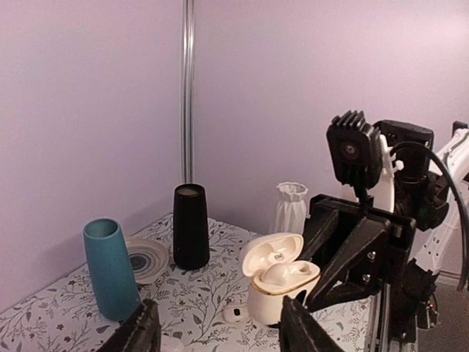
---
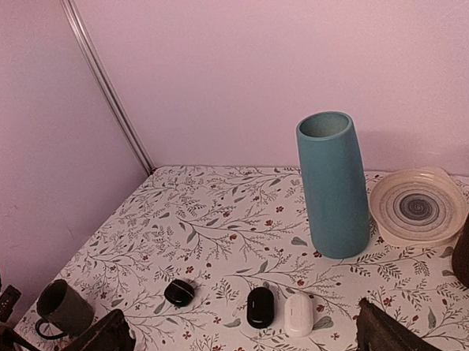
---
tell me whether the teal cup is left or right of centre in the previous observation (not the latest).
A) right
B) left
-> B)
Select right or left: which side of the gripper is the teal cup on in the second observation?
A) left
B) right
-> B)
